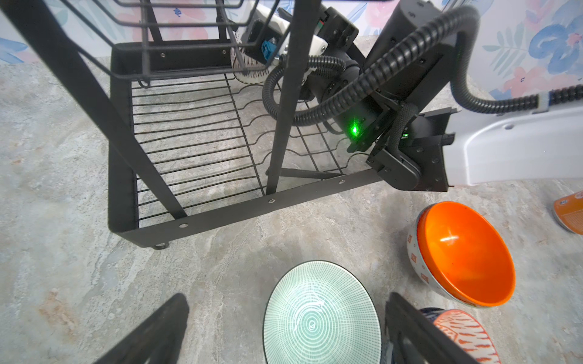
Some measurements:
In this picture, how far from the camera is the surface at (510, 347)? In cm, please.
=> Around 27 cm.
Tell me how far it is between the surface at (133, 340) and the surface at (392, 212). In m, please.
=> roughly 0.34 m
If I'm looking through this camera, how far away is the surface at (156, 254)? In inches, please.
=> I'd estimate 10 in.
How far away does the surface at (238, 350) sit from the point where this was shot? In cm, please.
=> About 22 cm.
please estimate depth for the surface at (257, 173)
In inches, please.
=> Estimated at 12 in.
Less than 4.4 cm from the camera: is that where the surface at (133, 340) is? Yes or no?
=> No.
